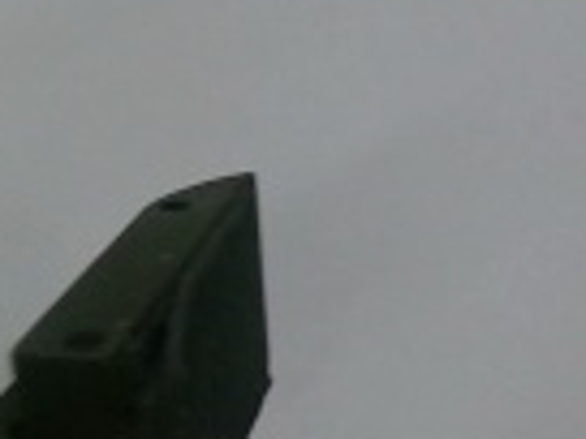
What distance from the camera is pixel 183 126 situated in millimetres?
244

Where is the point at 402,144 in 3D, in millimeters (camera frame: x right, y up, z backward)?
(29, 20, -244)

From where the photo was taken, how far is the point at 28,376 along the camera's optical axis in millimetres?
73

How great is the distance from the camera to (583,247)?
23.2 cm

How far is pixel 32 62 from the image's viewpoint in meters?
0.25

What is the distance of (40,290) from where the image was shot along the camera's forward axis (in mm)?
223

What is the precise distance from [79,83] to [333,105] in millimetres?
63

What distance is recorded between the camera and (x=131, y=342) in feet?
0.24

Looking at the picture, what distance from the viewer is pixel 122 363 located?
7.2 cm

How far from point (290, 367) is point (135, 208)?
0.178 ft

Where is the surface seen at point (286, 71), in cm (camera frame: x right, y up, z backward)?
(-0.1, 3.9, -25.3)

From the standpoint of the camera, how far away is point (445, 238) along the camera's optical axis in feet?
0.76

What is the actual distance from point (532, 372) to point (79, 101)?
5.12 inches

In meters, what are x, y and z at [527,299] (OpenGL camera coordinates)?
(0.058, -0.020, -0.225)

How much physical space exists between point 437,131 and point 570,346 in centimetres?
6.7

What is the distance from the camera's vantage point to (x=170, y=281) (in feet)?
0.27
